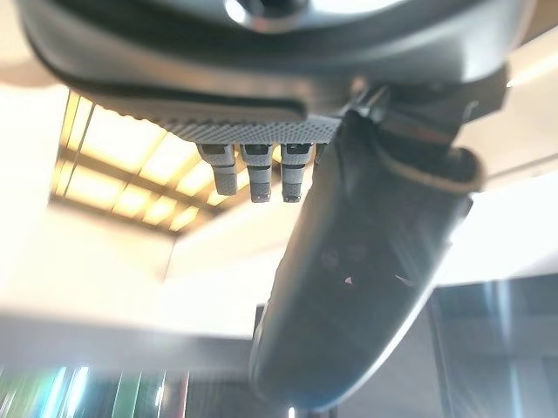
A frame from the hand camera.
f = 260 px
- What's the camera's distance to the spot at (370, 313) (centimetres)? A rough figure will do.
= 6
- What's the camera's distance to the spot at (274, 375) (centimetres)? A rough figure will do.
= 8
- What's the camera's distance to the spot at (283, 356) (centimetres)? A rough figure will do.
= 7
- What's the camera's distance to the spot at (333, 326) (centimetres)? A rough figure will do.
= 7
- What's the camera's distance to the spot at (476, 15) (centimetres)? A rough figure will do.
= 4
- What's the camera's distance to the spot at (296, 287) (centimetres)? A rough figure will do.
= 7
